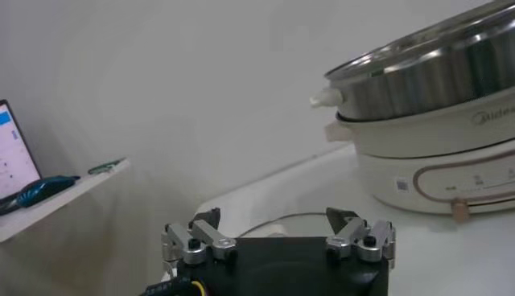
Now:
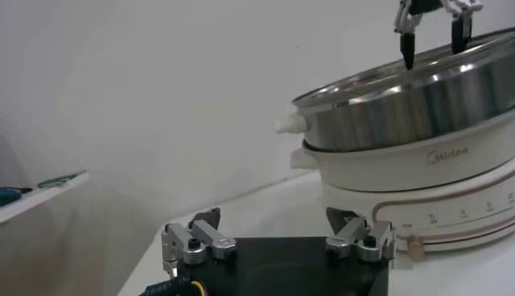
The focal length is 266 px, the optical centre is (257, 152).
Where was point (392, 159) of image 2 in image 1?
[432, 124]
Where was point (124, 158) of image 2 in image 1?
[159, 145]
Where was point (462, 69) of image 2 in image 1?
[509, 25]
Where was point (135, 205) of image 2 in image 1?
[173, 189]
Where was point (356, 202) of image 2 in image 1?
[395, 170]
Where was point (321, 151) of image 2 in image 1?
[357, 122]
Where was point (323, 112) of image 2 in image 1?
[358, 82]
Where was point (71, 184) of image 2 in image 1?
[116, 170]
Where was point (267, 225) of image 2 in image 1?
[302, 200]
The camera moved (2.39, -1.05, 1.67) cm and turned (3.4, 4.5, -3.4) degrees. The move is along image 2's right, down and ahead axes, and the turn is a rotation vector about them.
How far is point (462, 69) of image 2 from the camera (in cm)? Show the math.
In image 1: (509, 25)
Lens distortion: small
With the camera's turn undone = (509, 25) rotated by (-3.4, -4.5, 3.4) degrees = (473, 65)
Parallax in x = 473 - 462 = 11 px
Pixels from centre = 473 - 257 = 216 px
Depth = (focal length · move right - pixels from centre · move ahead) / parallax = (266 · 2.39 - 216 · 1.67) / 11 = (635.74 - 360.72) / 11 = 275.02 / 11 = 25.0 cm
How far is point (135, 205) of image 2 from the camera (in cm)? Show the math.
In image 1: (173, 189)
Lens distortion: small
With the camera's turn undone = (173, 189) rotated by (-3.4, -4.5, 3.4) degrees = (146, 201)
Parallax in x = 146 - 135 = 11 px
Pixels from centre = 146 - 257 = -111 px
Depth = (focal length · move right - pixels from centre · move ahead) / parallax = (266 · 2.39 - (-111) · 1.67) / 11 = (635.74 - (-185.37)) / 11 = 821.11 / 11 = 74.6 cm
